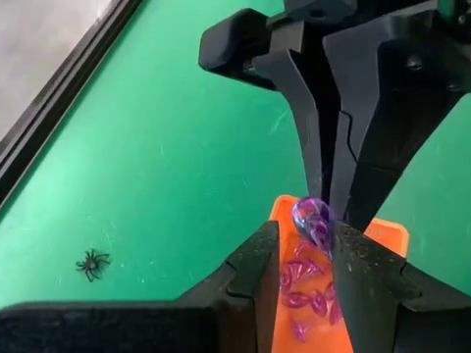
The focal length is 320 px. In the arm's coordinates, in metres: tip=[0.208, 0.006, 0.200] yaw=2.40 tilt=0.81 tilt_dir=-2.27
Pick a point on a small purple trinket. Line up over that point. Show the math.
Small purple trinket: pixel (310, 218)
Spot straight below the gripper: (298, 297)
Gap right in the picture ≈ 0.002 m
Gap up in the picture ≈ 0.008 m
Picture right, in the arm's axes = (cos(yaw), sin(yaw)) = (cos(2.40), sin(2.40)) = (-0.737, 0.675)
Picture up, in the arm's axes = (-sin(yaw), cos(yaw)) = (-0.675, -0.737)
Move = gap right · picture right + gap up · picture up = 0.002 · (-0.737, 0.675) + 0.008 · (-0.675, -0.737) = (-0.007, -0.005) m
Goal = tip + move = (0.208, 0.006) + (-0.007, -0.005) = (0.201, 0.001) m
Length of the move = √((-0.007)² + (-0.005)²) = 0.009 m
Lined up to begin with (within 0.02 m)? 0.009 < 0.02, so yes
